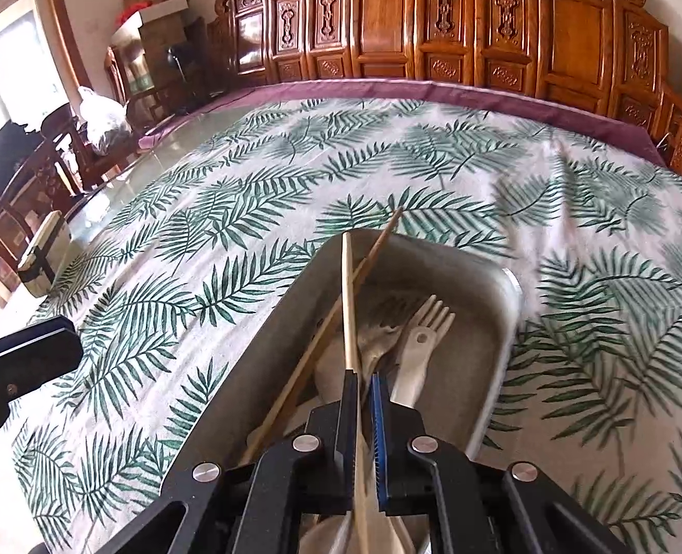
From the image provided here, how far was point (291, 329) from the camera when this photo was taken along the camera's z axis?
0.187 metres

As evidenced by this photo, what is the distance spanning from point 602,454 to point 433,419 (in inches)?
4.57

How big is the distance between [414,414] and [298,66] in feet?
5.010

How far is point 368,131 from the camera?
437 millimetres

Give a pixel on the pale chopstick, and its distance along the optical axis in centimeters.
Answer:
(348, 305), 17.2 centimeters

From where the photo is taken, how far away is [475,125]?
1.342 feet

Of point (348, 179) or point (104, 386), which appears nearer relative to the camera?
point (104, 386)

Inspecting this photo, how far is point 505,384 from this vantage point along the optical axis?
0.172 meters

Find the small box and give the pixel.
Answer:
(41, 258)

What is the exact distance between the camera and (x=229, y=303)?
259 millimetres

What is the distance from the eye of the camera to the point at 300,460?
0.071m

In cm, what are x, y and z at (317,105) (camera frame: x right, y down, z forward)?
(-5.1, -34.1, 57.1)

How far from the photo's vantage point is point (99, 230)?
0.436 m

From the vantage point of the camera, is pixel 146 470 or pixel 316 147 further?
pixel 316 147

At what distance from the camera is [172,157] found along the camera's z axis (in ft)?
1.854

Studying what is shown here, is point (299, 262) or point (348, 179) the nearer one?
point (299, 262)

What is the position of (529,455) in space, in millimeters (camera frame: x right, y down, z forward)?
(107, 101, 138)

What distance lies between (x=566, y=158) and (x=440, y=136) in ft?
0.590

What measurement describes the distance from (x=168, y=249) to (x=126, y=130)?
1570 mm
